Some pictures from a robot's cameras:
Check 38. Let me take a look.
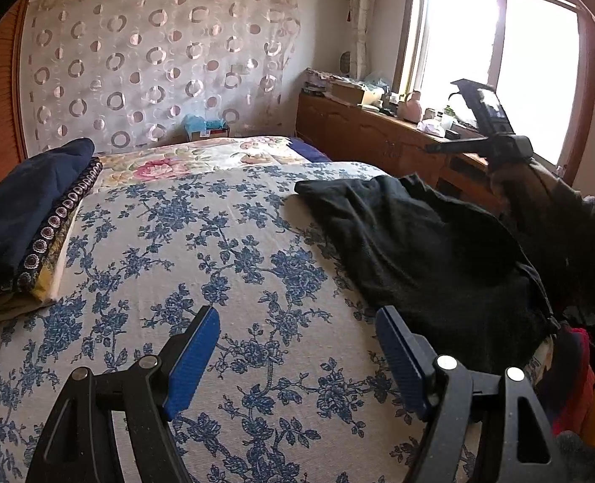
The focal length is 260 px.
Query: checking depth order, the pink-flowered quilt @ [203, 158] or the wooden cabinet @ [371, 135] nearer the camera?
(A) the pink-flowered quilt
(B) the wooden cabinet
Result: (A) the pink-flowered quilt
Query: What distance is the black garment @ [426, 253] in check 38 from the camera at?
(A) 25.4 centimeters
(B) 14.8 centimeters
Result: (A) 25.4 centimeters
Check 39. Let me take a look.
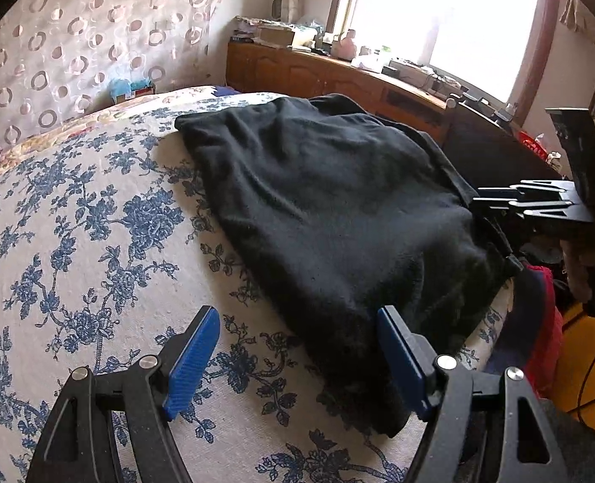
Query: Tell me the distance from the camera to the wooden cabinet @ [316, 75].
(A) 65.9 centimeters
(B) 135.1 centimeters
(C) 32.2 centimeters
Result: (B) 135.1 centimeters
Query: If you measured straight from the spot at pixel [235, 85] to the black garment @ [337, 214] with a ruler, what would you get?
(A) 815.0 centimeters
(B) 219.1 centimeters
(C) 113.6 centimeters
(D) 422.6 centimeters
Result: (B) 219.1 centimeters
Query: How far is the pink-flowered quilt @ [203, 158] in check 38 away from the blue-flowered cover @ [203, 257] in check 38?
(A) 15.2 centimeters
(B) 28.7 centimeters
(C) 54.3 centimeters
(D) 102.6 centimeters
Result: (D) 102.6 centimeters
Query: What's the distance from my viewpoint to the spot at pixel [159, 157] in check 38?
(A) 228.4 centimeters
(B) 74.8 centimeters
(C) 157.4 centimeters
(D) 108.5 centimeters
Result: (D) 108.5 centimeters
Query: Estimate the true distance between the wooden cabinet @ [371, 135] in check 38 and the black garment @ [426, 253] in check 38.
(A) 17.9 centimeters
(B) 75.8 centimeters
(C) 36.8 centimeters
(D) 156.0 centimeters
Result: (D) 156.0 centimeters
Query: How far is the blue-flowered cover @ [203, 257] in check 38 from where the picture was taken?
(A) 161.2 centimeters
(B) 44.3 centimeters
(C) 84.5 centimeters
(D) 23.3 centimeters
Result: (D) 23.3 centimeters
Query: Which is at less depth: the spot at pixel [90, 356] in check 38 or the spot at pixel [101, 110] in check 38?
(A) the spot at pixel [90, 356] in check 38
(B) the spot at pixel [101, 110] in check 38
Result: (A) the spot at pixel [90, 356] in check 38
